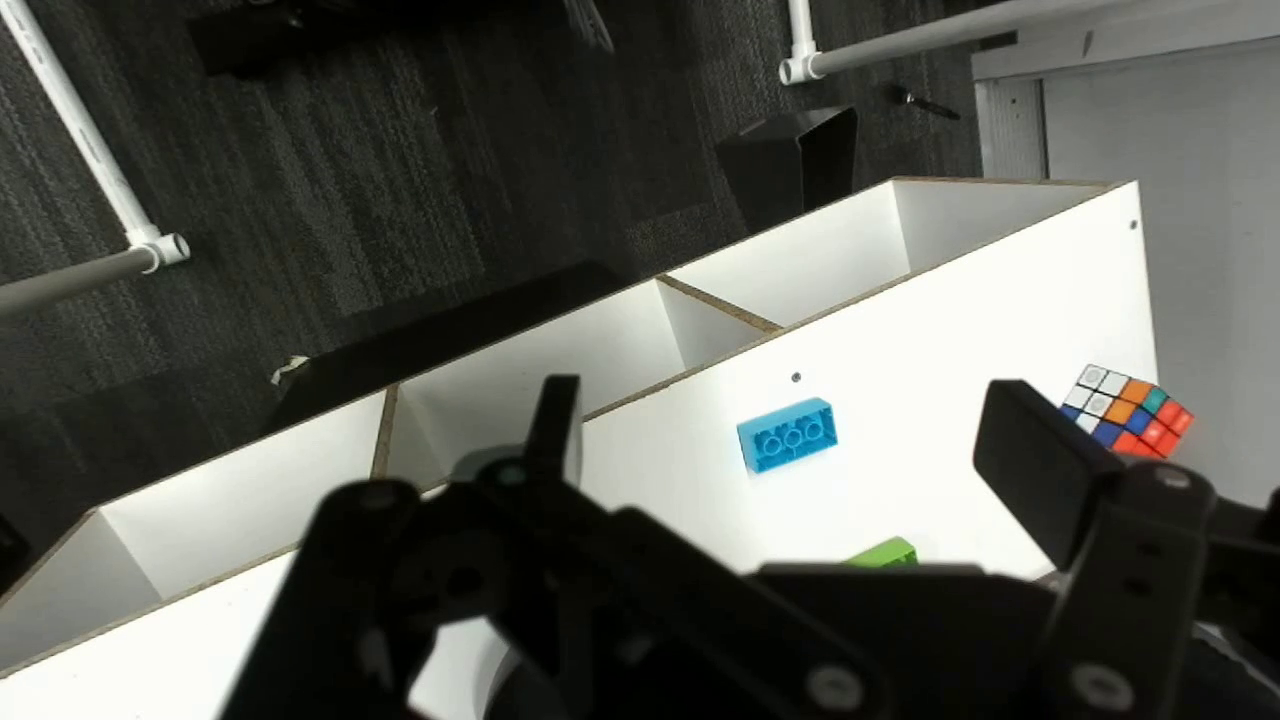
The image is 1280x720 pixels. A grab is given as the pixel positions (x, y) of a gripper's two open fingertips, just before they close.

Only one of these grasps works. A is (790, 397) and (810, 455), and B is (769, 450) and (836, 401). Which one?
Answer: A

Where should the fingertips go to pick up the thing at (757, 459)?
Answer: [[776, 399], [791, 465]]

